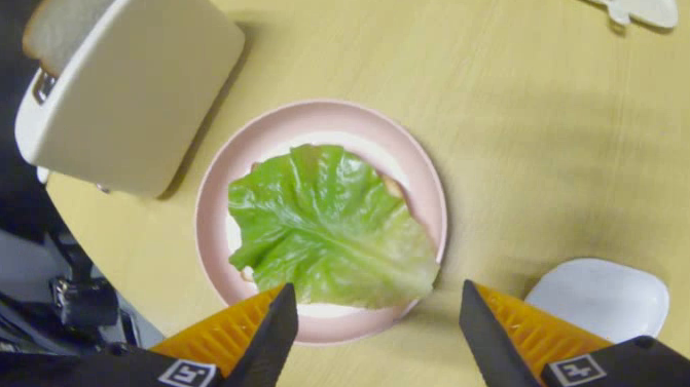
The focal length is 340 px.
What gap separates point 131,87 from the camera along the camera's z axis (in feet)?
0.747

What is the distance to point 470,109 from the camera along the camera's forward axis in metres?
0.249

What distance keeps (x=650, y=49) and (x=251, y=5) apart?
0.466m

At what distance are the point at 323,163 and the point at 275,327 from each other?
15.7 cm

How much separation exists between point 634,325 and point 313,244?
26.5cm

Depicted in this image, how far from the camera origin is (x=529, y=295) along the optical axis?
0.205 m

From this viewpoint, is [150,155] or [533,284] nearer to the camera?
[533,284]

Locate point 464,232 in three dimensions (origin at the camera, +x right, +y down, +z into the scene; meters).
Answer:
(0.086, 0.034, 0.235)

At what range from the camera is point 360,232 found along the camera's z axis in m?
0.235

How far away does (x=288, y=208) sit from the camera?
9.78 inches

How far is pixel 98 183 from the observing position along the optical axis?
243 mm

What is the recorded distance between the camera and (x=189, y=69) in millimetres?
276

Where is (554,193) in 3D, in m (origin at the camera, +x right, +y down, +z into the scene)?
(0.155, 0.003, 0.217)

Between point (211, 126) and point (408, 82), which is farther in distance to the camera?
point (211, 126)

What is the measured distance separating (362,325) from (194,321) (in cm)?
18.0

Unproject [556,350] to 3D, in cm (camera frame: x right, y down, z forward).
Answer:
(6.5, 6.1, 8.2)

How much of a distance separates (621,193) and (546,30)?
185 millimetres

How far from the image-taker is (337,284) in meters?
0.231

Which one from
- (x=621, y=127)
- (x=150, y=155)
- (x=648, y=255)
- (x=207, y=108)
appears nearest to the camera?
(x=648, y=255)

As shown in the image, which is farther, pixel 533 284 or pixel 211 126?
pixel 211 126

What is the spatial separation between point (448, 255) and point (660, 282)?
184 millimetres

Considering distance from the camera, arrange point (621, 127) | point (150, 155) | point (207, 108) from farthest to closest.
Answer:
point (207, 108) > point (150, 155) > point (621, 127)

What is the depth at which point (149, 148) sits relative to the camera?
27.7 centimetres
